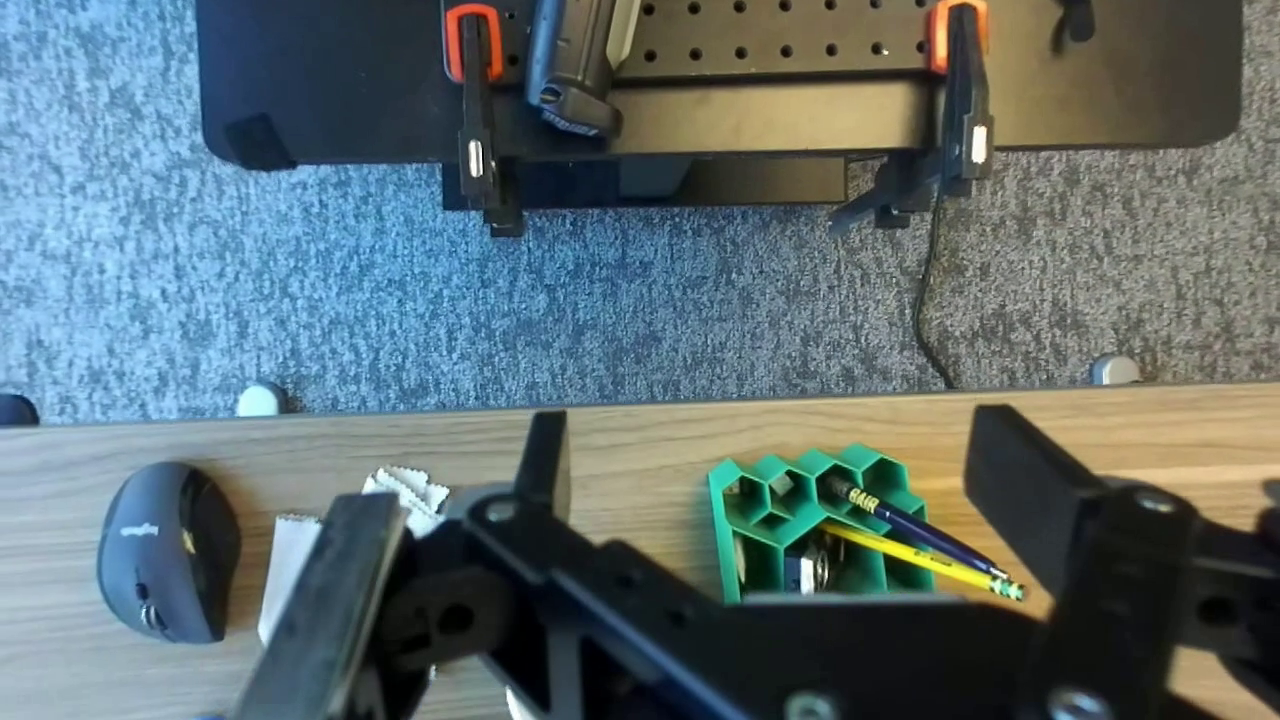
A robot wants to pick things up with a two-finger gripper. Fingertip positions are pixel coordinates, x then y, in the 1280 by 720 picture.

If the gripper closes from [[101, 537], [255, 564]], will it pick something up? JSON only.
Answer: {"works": true}

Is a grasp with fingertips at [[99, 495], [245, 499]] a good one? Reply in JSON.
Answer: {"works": true}

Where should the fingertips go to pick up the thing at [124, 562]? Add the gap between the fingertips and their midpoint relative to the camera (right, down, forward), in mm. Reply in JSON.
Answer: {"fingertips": [[110, 494], [246, 574]], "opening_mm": 88, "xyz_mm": [-265, 102, 424]}

